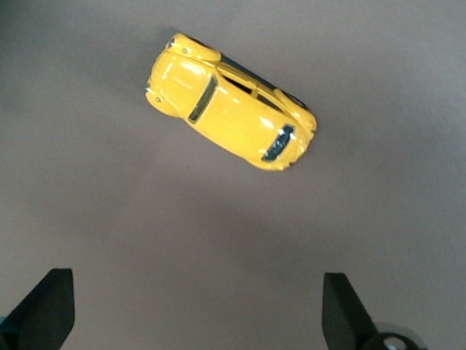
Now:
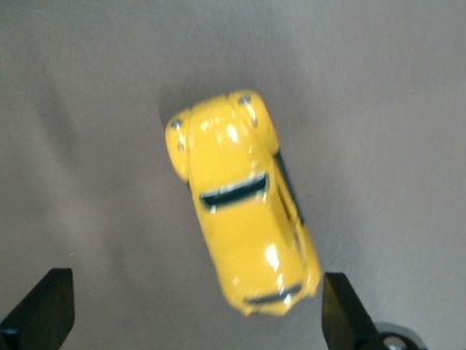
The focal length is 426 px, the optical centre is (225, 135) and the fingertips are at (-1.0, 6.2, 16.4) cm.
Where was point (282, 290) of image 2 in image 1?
[282, 132]
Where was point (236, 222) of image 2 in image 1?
[216, 116]
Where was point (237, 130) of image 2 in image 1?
[185, 64]
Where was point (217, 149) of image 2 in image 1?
[178, 85]
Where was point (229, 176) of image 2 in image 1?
[195, 95]
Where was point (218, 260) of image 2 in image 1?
[225, 145]
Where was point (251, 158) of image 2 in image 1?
[198, 73]
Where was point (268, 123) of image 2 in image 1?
[195, 44]
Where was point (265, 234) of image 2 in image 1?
[239, 110]
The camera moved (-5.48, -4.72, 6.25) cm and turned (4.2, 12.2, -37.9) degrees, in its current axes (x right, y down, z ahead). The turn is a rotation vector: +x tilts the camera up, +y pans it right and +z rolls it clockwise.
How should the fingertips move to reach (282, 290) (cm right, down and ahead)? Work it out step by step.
In image 1: (282, 132)
Lens distortion: small
Corrected for the turn = (282, 132) rotated by (-4.2, -12.2, 37.9) degrees = (177, 168)
Shift in y = 168 - 290 = -122 px
Pixels from centre = 168 - 135 = 33 px
Depth = (focal length * move down - pixels from centre * move ahead) / shift = (426 * (-4.72) - 33 * 6.25) / (-122) = (-2010.72 - 206.25) / (-122) = -2216.97 / (-122) = 18.2 cm
Right of the camera = (x - centre x) * depth / focal length = (282 - 225) * 18.2 / 426 = 2.4 cm
Down from the camera = (y - centre y) * depth / focal length = (290 - 135) * 18.2 / 426 = 6.6 cm
From the fingertips = (right, down, depth) - fingertips = (2.4, 6.6, 18.2) - (-1.0, 6.2, 16.4) = (3.4, 0.4, 1.8) cm
Between the fingers? no
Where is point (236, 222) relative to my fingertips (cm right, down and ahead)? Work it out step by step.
In image 1: (216, 116)
Lens distortion: small
Corrected for the turn = (216, 116) rotated by (-4.2, -12.2, 37.9) degrees = (134, 114)
Shift in y = 114 - 222 = -108 px
Pixels from centre = 114 - 135 = -21 px
Depth = (focal length * move down - pixels from centre * move ahead) / shift = (426 * (-4.72) - (-21) * 6.25) / (-108) = (-2010.72 - (-131.25)) / (-108) = -1879.47 / (-108) = 17.4 cm
Right of the camera = (x - centre x) * depth / focal length = (236 - 225) * 17.4 / 426 = 0.4 cm
Down from the camera = (y - centre y) * depth / focal length = (222 - 135) * 17.4 / 426 = 3.6 cm
From the fingertips = (right, down, depth) - fingertips = (0.4, 3.6, 17.4) - (-1.0, 6.2, 16.4) = (1.4, -2.6, 1.0) cm
Between the fingers? no
